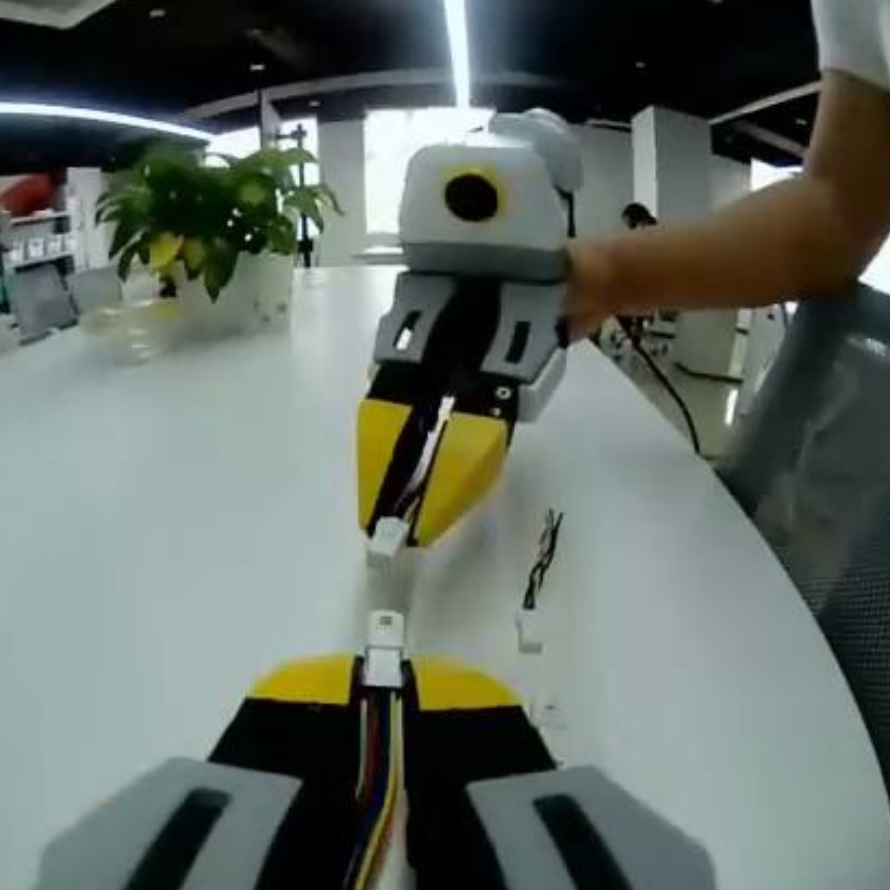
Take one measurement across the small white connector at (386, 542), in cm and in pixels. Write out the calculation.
Physical size ≈ 1.8 cm
Opposite edges: (375, 570), (396, 520)
Apparent size = √((396 - 375)² + (570 - 520)²) = 54 px
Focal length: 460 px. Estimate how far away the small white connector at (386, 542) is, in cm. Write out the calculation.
Distance from the camera = focal length · physical size / apparent size = 460 · 1.8 / 54 = 15.3 cm
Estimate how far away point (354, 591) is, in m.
0.195
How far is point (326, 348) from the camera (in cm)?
56.7
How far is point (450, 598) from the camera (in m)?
0.190
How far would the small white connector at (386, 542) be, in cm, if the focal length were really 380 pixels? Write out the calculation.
Distance from the camera = focal length · physical size / apparent size = 380 · 1.8 / 54 = 12.7 cm
